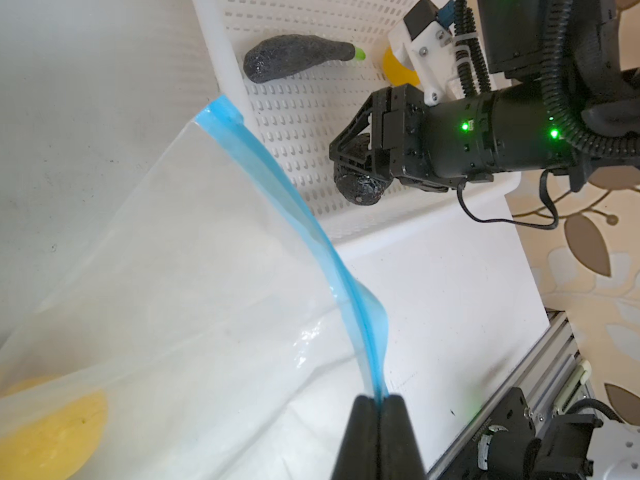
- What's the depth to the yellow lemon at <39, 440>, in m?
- Around 0.208 m
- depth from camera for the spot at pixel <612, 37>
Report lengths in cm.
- Around 16.3 cm
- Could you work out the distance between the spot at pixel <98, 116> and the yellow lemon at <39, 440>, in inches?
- Around 8.2 in
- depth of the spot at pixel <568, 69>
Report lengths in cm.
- Around 16.6 cm
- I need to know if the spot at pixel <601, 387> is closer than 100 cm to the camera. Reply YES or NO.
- YES
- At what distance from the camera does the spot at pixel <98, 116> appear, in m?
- Around 0.300 m
